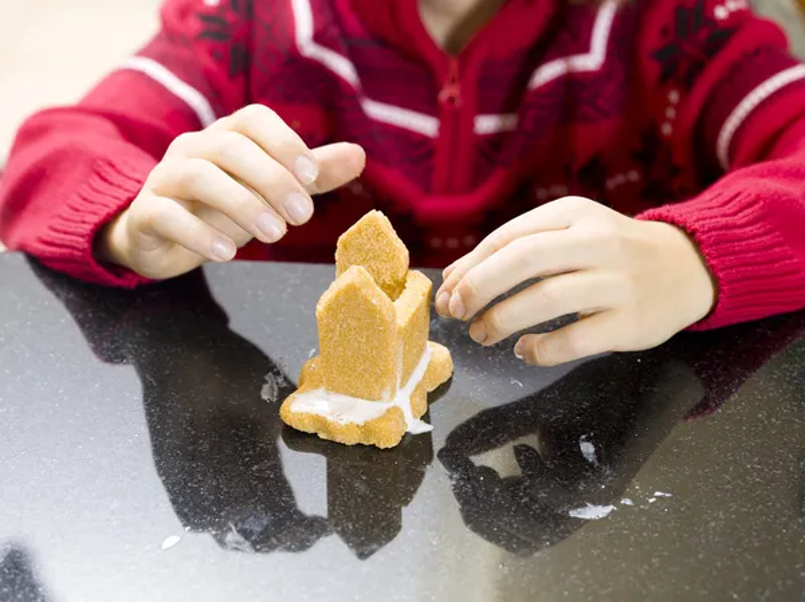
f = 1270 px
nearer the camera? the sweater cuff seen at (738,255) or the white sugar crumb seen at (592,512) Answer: The white sugar crumb.
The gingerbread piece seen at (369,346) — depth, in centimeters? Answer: ~53.3 cm.
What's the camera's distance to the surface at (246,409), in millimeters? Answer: ~557 mm.
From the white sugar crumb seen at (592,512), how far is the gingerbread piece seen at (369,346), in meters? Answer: ~0.114 m.
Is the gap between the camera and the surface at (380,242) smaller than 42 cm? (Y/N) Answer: N.
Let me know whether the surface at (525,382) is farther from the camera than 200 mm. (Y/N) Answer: Y.
